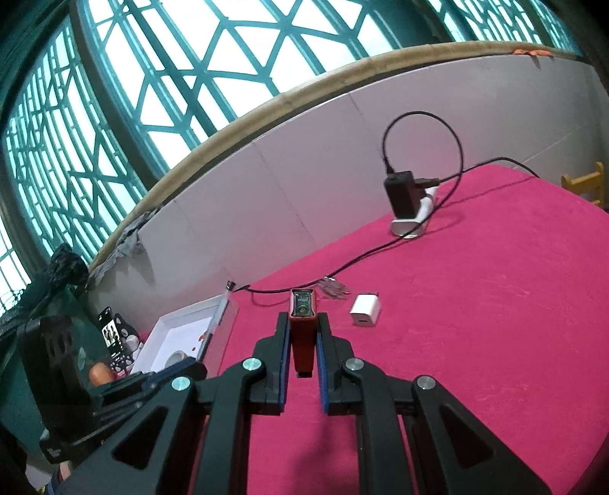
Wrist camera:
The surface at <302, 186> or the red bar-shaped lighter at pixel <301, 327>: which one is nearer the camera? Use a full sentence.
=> The surface at <302, 186> and the red bar-shaped lighter at pixel <301, 327> differ in depth, and the closer of them is the red bar-shaped lighter at pixel <301, 327>.
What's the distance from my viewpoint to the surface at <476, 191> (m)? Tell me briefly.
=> The depth of the surface at <476, 191> is 0.330 metres.
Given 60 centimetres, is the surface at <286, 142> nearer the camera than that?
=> Yes
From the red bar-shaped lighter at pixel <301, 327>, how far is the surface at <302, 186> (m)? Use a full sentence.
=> From the red bar-shaped lighter at pixel <301, 327> to the surface at <302, 186> it is 0.354 metres.
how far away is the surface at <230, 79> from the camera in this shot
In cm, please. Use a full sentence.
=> From the lens, the surface at <230, 79> is about 50.1 centimetres away.
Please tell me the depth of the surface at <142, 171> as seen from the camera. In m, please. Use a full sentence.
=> From the lens, the surface at <142, 171> is about 0.485 metres away.
